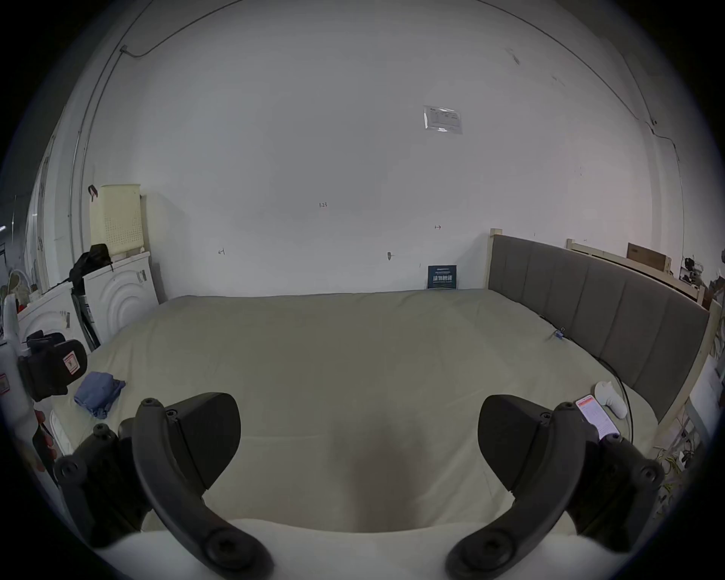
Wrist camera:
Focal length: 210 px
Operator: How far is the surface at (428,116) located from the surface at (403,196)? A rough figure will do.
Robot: Roughly 51 centimetres.
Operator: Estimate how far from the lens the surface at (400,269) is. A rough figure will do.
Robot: Its depth is about 116 centimetres.
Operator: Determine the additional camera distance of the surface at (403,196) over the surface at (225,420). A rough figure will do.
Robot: Close to 97 centimetres.
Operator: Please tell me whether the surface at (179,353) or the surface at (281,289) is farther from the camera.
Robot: The surface at (281,289) is deeper.
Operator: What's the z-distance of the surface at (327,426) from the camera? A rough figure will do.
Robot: Roughly 36 centimetres.
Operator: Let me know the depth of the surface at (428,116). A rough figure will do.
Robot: It's about 89 centimetres away.
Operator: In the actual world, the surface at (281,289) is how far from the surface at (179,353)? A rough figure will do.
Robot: 68 centimetres
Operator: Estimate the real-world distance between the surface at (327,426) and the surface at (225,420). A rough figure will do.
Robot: Roughly 36 centimetres.
